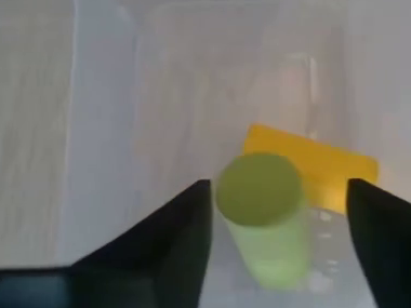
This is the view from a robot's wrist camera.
**How much do the fingers need to go left or right to get in line with the yellow block at (315, 169)?
A. left: 0.8 inches
B. right: 0.8 inches**
B. right: 0.8 inches

**How far should the end effector advance along its axis to be level with the yellow block at (315, 169)?
A. 5.1 inches
B. 8.6 inches
C. 1.8 inches
D. 3.0 inches**
C. 1.8 inches

